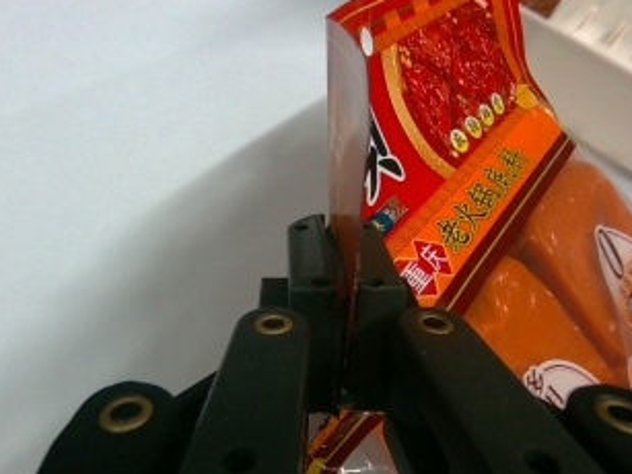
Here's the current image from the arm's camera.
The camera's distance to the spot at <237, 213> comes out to 20.3 centimeters.
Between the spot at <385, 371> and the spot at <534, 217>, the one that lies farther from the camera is the spot at <534, 217>.
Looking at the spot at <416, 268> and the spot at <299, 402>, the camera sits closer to the spot at <299, 402>.
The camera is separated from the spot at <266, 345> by 6.8 centimeters.
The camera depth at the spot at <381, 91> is 12.5 centimeters.
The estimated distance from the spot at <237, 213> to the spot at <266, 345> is 14.1 centimeters.
